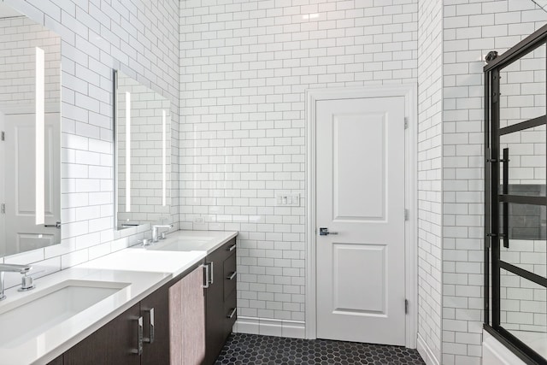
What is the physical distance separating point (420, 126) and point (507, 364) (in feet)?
5.57

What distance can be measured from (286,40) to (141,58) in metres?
1.25

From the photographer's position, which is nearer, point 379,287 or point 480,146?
point 480,146

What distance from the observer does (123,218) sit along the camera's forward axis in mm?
2160

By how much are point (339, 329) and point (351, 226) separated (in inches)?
36.2

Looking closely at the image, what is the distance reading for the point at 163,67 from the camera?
271 centimetres

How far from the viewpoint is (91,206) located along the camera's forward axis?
188 centimetres

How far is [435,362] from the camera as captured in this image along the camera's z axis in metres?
2.23

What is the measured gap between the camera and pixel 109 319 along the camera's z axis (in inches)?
45.3

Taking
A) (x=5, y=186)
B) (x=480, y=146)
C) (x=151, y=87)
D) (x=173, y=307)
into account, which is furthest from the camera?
(x=151, y=87)

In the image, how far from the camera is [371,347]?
2645 millimetres

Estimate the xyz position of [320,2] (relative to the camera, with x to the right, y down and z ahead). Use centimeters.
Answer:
(41, -159, 276)

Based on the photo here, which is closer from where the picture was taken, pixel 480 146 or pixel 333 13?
pixel 480 146

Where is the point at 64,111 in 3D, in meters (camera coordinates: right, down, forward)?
(-1.11, -0.38, 1.66)

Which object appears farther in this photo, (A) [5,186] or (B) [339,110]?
(B) [339,110]

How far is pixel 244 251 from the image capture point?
114 inches

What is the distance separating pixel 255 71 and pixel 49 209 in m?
1.99

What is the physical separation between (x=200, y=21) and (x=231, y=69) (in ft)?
1.86

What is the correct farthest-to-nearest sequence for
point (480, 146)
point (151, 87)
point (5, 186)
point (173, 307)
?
1. point (151, 87)
2. point (480, 146)
3. point (173, 307)
4. point (5, 186)

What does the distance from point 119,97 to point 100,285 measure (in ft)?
4.21

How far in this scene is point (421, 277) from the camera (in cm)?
254

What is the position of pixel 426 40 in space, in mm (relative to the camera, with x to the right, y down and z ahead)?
(1199, -1109, 2449)

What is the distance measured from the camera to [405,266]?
2658 mm
